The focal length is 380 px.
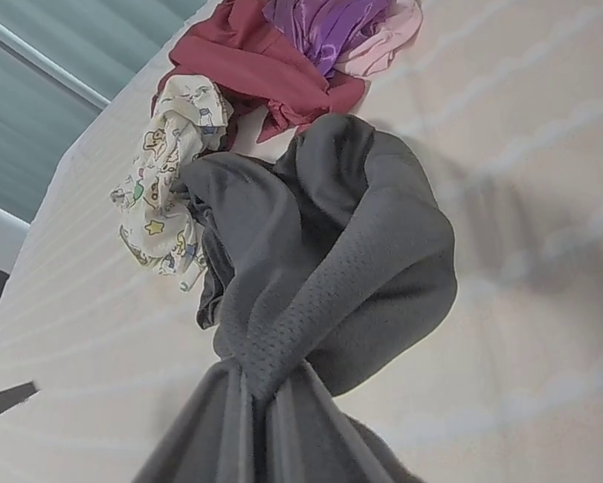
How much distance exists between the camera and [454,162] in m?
0.287

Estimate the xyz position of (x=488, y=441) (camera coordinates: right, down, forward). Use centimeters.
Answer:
(10.5, 11.4, 20.2)

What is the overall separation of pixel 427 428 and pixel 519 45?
0.974ft

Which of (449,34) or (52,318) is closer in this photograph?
(449,34)

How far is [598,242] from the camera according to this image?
7.89 inches

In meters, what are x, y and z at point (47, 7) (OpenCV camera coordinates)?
(-1.137, -1.019, 1.283)

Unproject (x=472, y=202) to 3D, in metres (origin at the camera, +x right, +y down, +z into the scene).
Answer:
(0.122, -0.024, 0.266)

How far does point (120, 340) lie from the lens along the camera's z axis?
51.0 cm

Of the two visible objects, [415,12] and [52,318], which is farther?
[52,318]

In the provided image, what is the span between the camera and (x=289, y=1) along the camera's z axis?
43.4cm

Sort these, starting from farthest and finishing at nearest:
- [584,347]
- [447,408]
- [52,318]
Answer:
[52,318] > [447,408] > [584,347]

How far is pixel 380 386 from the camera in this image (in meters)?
0.258

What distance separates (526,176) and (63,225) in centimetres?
117.9

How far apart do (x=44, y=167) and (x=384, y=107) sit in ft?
8.277

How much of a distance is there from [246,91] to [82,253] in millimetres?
610

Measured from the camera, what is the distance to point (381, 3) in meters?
0.360

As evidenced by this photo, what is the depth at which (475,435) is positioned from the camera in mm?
208

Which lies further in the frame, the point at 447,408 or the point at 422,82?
the point at 422,82

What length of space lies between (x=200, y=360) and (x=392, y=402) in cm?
21.2

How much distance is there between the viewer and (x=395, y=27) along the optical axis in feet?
1.234

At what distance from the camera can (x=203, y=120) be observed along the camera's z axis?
1.484 feet

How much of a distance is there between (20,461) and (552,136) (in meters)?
0.896

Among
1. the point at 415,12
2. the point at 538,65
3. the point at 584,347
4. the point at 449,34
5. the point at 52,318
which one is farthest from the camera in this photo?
the point at 52,318
